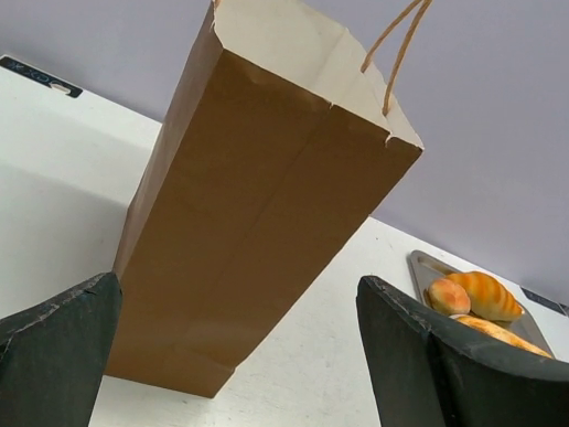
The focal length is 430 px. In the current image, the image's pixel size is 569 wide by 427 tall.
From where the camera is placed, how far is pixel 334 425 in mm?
399

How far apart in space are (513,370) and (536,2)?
2.206ft

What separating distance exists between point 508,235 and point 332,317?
1.550 ft

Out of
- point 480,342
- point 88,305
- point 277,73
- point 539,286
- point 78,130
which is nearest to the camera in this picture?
point 480,342

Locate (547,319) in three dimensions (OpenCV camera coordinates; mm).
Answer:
(489, 198, 829)

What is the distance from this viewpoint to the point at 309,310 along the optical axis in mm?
505

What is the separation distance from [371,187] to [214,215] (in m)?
0.085

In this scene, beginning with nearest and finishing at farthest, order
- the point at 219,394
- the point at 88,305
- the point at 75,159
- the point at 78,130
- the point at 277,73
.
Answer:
1. the point at 88,305
2. the point at 277,73
3. the point at 219,394
4. the point at 75,159
5. the point at 78,130

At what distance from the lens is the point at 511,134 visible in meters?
0.705

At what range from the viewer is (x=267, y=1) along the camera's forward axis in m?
0.301

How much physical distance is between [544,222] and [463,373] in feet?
2.780

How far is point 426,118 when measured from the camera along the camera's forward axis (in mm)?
684

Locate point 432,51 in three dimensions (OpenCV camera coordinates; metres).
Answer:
(0.205, -0.225, 0.627)

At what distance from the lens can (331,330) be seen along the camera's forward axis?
49.9 cm

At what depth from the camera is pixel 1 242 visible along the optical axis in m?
0.364

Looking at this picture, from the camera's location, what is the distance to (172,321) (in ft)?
0.944

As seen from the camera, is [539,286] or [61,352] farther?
[539,286]

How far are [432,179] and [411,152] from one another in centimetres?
55.7

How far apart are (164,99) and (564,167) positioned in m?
0.649

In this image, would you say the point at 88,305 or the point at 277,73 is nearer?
the point at 88,305

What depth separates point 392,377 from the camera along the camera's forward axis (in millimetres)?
113

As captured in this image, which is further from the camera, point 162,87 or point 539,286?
point 539,286

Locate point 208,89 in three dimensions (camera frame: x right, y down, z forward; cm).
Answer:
(-3.3, -5.4, 19.1)
